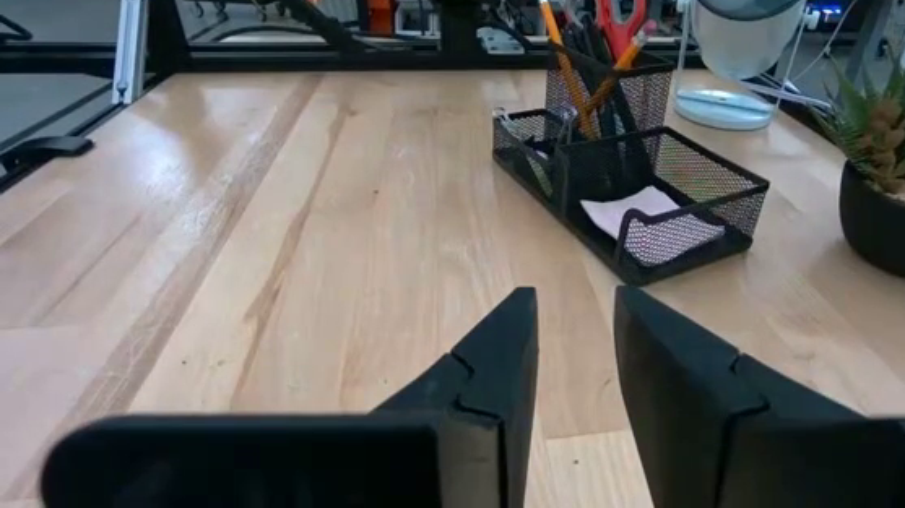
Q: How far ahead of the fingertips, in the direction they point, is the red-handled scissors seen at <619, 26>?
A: 0.352 m
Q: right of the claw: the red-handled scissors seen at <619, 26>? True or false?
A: True
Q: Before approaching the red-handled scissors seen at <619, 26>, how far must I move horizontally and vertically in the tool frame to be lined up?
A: Right: 0.066 m and up: 0.053 m
